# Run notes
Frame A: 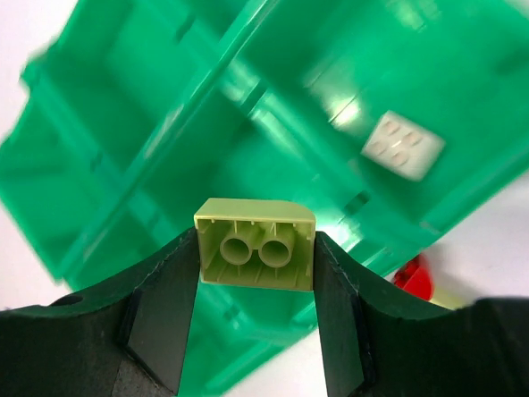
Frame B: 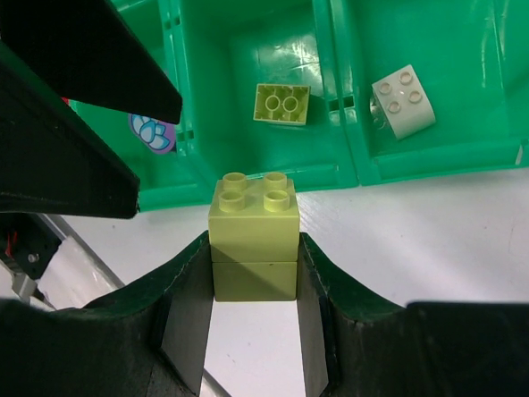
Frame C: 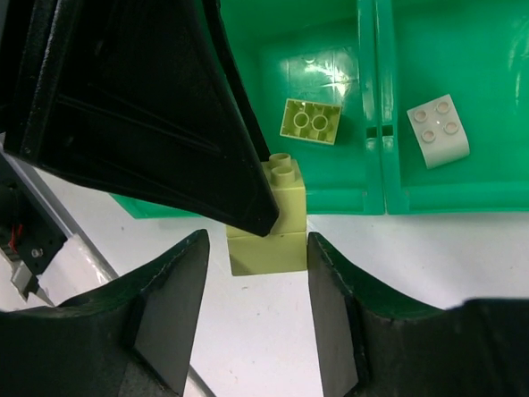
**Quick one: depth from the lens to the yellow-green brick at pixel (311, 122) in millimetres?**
289 mm

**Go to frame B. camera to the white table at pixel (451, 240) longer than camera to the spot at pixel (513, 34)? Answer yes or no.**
Yes

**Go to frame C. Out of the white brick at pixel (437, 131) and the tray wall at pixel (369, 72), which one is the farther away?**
The white brick

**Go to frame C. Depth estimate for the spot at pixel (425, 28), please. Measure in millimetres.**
275 mm

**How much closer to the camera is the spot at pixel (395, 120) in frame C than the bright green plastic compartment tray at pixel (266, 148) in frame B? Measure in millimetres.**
114 mm

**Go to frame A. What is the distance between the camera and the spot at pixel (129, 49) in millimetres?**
333 mm

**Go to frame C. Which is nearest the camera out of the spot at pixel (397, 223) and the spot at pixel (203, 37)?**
The spot at pixel (203, 37)

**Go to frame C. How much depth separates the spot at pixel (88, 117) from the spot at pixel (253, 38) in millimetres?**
208 mm

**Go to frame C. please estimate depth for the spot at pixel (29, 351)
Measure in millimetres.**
46 mm

